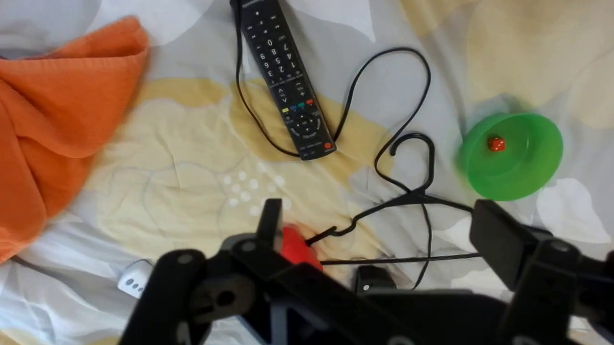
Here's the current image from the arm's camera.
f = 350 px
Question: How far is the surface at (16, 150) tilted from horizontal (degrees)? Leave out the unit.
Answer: 48

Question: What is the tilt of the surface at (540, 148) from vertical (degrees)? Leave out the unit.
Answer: 39

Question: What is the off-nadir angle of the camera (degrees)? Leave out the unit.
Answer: 28

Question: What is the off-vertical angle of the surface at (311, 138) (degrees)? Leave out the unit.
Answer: 86

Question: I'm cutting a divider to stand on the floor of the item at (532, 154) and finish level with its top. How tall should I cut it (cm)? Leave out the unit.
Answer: 3

